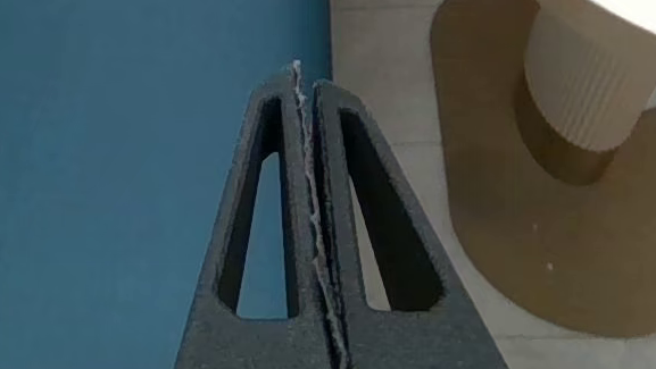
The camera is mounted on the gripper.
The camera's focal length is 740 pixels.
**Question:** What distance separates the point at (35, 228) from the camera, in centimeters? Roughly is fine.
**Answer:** 58 centimeters

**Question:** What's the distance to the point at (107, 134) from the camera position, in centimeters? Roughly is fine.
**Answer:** 64 centimeters

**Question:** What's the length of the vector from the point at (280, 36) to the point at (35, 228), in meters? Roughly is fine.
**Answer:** 0.30 meters

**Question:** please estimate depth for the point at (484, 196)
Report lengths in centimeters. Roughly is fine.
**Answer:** 115 centimeters

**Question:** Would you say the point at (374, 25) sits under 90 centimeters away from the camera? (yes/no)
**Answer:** no

